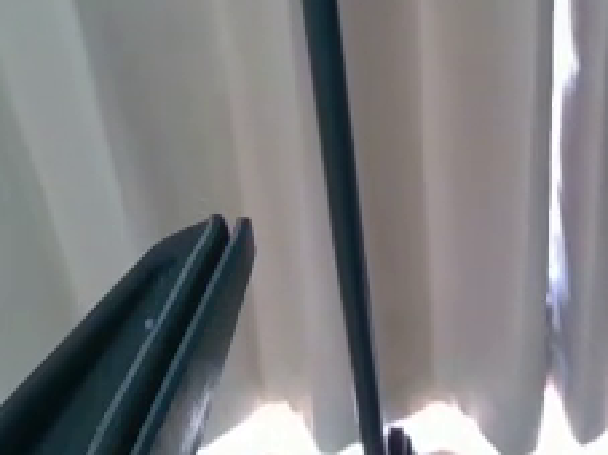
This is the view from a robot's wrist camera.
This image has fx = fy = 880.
Query: What's the z-distance of point (459,223) from the camera? I need it in centimetres.
Result: 87.3
Query: Depth-wise, point (330,199) or point (486,70): which comes first?
Result: point (330,199)
Query: Could you estimate how far point (561,426) is from the camera? I need it in centimetres.
Result: 97.0
Query: How far away from the viewer does point (309,175) sit? I need it in centimetres.
Result: 84.6
Query: Point (595,234) is how far from the camera? I need it in centimetres.
Result: 81.9
